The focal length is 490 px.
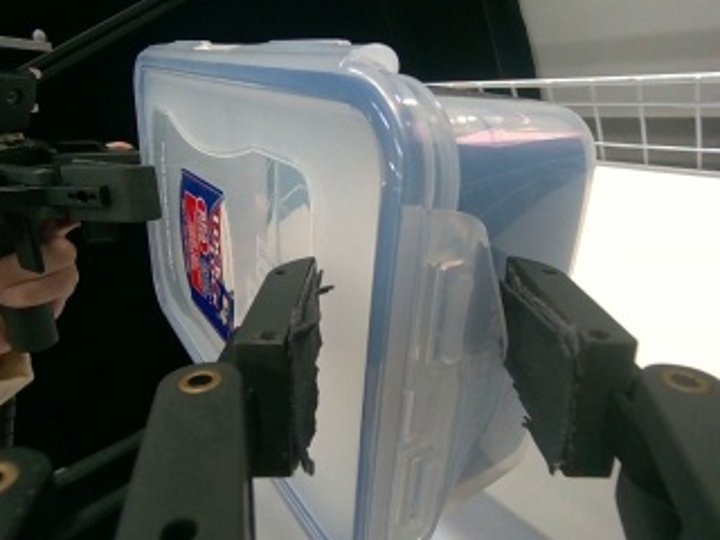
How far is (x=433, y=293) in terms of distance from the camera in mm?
90

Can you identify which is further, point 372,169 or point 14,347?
point 14,347

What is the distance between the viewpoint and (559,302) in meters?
0.081

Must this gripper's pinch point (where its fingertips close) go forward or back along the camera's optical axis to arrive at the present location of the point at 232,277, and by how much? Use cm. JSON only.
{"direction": "forward", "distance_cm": 8.4}

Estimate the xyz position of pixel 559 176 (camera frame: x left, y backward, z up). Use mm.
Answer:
(-46, -112, 22)

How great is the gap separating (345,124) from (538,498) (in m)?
0.338

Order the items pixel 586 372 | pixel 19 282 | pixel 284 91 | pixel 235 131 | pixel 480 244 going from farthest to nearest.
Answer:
pixel 19 282
pixel 235 131
pixel 284 91
pixel 480 244
pixel 586 372

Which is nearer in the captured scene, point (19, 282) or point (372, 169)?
point (372, 169)

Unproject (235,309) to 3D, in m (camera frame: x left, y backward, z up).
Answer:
(0.050, -0.199, -0.016)

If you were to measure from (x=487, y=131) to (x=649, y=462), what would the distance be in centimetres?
6.5

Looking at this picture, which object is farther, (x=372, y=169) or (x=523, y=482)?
(x=523, y=482)

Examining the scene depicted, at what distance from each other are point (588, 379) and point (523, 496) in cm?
32.4

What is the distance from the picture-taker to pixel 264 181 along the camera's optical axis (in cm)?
15.7

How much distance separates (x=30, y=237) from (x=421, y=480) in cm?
21.2

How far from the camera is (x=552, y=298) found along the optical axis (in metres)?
0.083

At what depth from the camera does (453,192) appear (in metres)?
0.086

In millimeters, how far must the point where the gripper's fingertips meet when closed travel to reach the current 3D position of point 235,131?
97

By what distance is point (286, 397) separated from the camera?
0.240ft

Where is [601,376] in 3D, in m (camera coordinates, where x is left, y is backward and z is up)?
(-0.036, -0.071, -0.016)

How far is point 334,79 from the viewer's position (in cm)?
9.5

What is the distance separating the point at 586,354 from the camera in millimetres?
70

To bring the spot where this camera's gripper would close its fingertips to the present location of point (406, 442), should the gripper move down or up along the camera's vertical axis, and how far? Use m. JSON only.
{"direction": "down", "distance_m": 0.026}

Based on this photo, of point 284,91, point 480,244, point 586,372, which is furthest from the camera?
point 284,91

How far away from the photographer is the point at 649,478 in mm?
64

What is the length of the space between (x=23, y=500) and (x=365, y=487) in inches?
2.53

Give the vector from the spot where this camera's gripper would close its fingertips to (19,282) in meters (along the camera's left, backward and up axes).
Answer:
(0.185, -0.139, 0.002)

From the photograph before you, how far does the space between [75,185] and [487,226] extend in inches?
7.17
